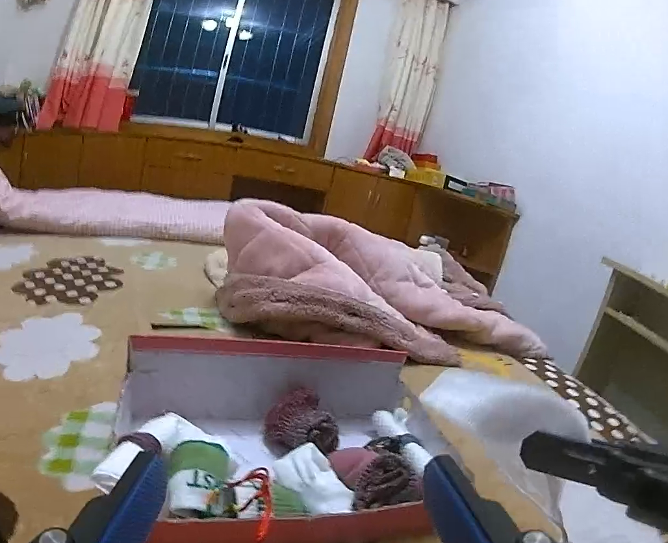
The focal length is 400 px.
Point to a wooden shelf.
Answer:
(651,334)

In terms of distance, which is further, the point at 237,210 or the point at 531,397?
the point at 237,210

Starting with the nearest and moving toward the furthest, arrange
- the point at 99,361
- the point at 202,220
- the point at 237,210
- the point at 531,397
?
1. the point at 531,397
2. the point at 99,361
3. the point at 237,210
4. the point at 202,220

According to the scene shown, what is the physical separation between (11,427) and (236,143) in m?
2.188

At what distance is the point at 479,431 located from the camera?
0.545ft

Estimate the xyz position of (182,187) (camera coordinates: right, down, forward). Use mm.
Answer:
(-857, -516, 2165)

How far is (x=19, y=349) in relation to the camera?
1.257ft

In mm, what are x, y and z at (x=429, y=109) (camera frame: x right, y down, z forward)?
(752, -1287, 2879)

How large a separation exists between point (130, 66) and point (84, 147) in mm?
652

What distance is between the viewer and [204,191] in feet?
7.290

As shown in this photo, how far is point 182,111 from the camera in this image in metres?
2.542

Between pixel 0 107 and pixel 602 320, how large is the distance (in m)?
3.137

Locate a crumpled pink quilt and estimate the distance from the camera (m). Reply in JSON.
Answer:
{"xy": [342, 286], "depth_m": 0.550}

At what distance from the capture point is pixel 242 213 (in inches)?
23.79

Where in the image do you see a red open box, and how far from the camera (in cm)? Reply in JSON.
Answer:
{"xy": [283, 537], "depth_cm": 21.6}

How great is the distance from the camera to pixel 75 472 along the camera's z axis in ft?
0.783

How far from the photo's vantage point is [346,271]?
0.576m

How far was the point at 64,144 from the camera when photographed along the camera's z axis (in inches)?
71.46

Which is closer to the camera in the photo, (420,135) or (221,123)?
(221,123)

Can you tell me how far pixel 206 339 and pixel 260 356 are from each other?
5.3 cm
